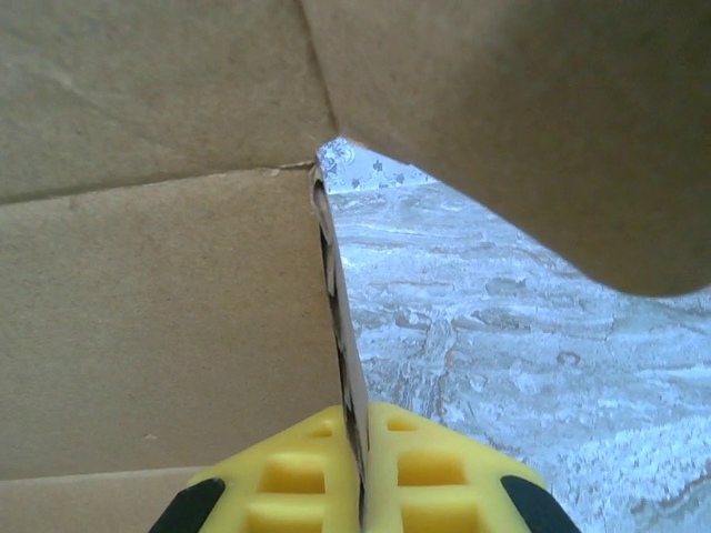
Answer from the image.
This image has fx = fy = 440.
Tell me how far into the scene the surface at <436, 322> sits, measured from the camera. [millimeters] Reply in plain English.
Roughly 312 mm.
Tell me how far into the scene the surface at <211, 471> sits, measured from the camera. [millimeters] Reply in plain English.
Roughly 68 mm.
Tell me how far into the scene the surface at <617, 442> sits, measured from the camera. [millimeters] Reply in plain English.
Roughly 229 mm.
